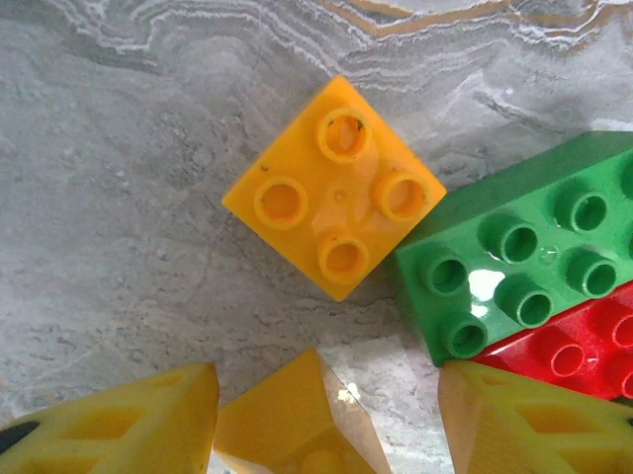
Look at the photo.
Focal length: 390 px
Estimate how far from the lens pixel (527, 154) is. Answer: 9.8cm
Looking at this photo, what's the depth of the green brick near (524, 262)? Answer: 7.9cm
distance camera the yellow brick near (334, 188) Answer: 7.2cm
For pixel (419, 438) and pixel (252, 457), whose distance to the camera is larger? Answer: pixel (419, 438)
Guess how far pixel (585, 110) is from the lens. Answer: 9.7cm
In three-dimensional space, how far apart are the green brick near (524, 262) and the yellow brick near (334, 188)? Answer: 4.3cm
